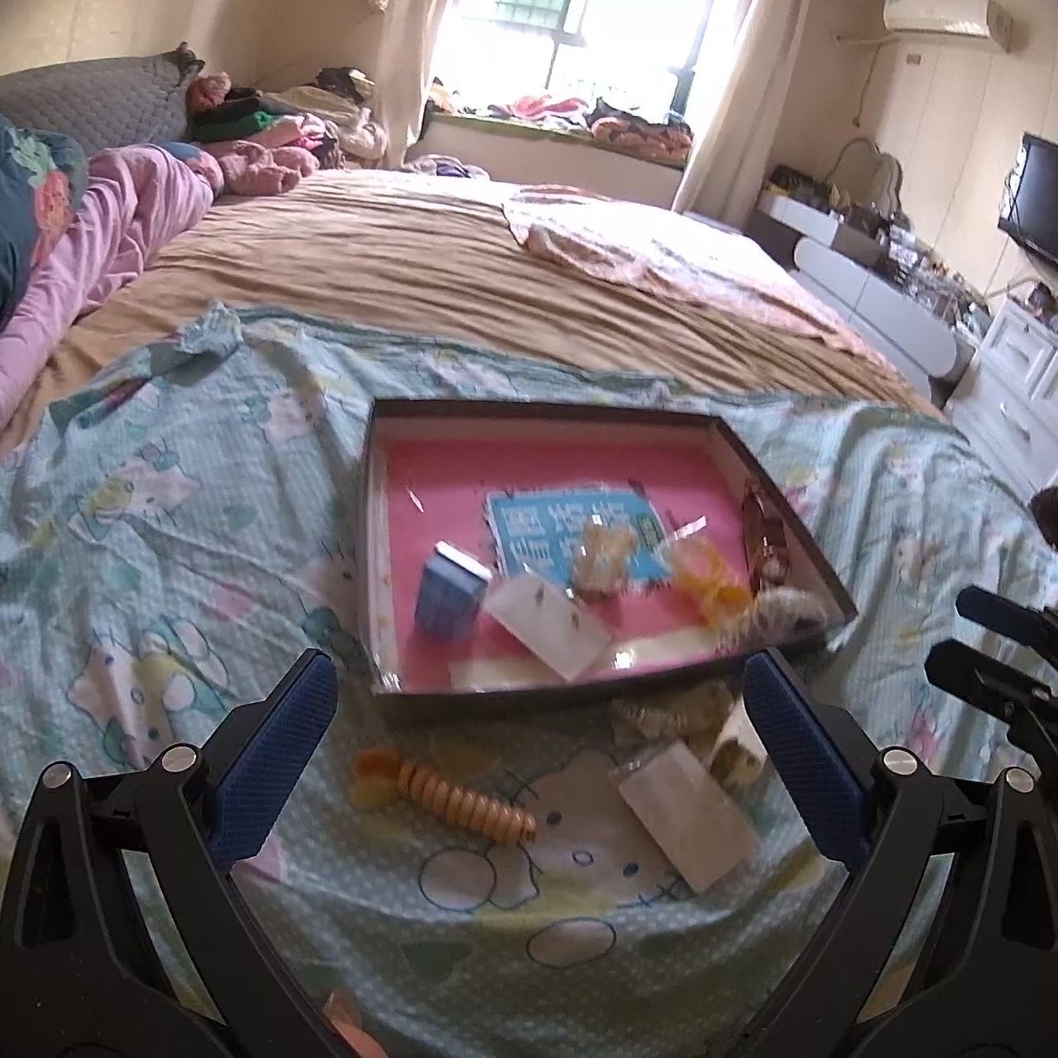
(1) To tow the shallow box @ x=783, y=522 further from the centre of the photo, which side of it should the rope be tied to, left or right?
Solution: right
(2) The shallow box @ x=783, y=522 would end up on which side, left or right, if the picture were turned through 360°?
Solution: right
